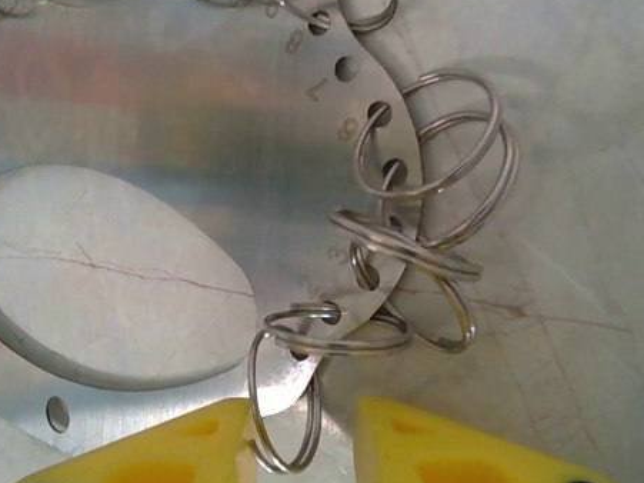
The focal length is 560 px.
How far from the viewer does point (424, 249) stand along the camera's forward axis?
0.293 ft

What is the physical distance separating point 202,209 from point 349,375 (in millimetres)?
43

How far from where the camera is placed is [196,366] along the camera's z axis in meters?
0.12

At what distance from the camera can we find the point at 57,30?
128 mm

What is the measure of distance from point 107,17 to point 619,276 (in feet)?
0.36

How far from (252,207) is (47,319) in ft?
0.24

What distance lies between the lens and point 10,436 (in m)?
0.15

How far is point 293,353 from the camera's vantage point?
0.339ft

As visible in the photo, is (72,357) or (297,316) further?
(72,357)

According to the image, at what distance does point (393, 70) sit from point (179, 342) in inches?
2.78

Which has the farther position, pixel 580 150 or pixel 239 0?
pixel 239 0

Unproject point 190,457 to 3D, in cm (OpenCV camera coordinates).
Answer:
(-1.7, 2.8, 7.2)

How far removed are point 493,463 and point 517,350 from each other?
19mm

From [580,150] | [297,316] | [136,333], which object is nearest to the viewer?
[580,150]

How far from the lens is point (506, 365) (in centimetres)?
8.5

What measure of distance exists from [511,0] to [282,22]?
3.9 cm

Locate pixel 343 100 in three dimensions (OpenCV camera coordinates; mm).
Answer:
(4, -24, 93)

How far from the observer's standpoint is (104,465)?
2.75 inches

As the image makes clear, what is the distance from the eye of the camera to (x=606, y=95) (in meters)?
0.08

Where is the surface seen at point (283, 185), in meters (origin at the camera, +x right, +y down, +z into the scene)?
(-0.007, -0.010, 0.101)

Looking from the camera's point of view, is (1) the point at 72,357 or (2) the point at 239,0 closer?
(2) the point at 239,0

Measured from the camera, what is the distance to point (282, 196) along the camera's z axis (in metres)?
0.10

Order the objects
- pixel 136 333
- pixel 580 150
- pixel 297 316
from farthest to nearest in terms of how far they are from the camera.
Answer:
pixel 136 333
pixel 297 316
pixel 580 150
